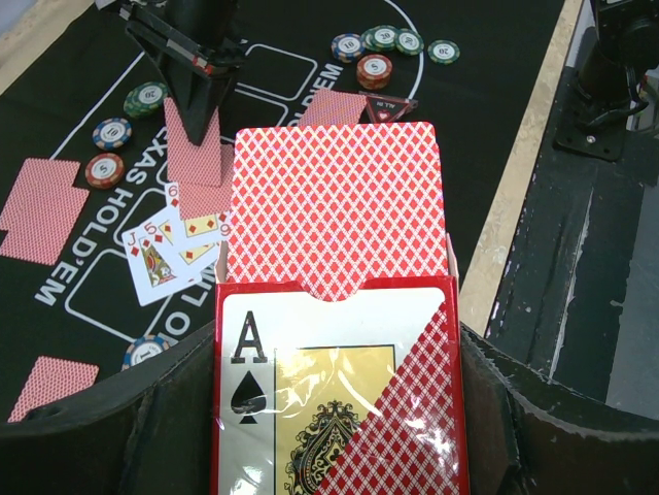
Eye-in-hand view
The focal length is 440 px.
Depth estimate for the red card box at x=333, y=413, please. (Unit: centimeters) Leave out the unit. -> 10.8
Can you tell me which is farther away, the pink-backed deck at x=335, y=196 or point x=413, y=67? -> point x=413, y=67
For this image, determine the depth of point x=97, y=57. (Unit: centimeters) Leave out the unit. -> 58.7
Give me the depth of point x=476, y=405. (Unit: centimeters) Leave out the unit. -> 9.1
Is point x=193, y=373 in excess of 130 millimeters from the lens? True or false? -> false
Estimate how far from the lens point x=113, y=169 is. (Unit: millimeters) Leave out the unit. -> 494
